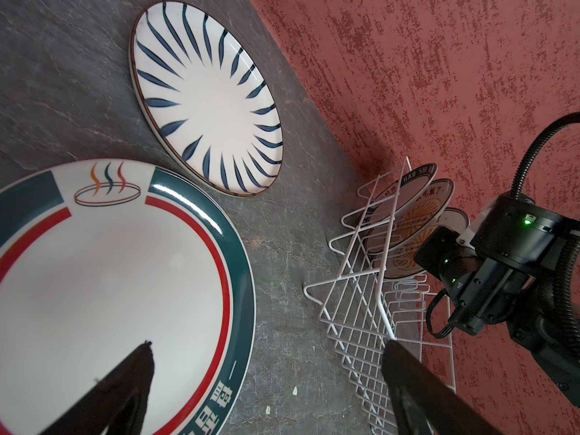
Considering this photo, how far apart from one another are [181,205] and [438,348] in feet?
2.93

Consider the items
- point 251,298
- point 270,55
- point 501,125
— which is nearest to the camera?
point 251,298

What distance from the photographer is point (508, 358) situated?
2.324 feet

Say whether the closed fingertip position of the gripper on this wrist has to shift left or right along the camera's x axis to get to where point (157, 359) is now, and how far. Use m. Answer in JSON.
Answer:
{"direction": "left", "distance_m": 0.083}

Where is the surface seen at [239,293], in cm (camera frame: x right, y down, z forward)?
(-4.8, 6.6, 22.5)

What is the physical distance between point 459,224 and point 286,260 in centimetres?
32.8

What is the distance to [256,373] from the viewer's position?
246mm

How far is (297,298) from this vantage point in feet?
1.08

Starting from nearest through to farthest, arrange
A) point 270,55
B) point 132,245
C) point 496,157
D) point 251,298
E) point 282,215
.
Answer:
point 132,245
point 251,298
point 282,215
point 270,55
point 496,157

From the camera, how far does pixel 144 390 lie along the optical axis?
0.273ft

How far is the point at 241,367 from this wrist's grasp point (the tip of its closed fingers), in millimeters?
131

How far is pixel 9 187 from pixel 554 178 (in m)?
0.89

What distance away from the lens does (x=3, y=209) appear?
107mm

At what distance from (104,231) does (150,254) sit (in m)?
0.03

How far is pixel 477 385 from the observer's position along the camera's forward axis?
2.339 ft

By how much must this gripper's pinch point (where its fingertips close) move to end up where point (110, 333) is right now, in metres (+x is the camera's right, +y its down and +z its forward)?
(-0.102, 0.017, 0.049)

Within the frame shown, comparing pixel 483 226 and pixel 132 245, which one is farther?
pixel 483 226

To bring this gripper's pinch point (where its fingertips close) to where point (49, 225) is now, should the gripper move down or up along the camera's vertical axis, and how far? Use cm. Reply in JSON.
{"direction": "up", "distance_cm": 4.6}

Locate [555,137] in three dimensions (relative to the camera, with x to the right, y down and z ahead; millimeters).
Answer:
(520, -147, 533)

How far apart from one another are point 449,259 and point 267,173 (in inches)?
10.33

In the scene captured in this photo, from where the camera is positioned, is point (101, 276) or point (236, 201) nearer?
point (101, 276)

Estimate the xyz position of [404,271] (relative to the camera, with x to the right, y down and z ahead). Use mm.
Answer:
(211, 94, 481)

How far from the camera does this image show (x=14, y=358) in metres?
0.11

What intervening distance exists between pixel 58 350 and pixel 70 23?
216mm

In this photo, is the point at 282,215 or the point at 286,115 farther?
the point at 286,115

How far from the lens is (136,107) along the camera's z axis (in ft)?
0.65

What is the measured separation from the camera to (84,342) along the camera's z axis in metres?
0.13
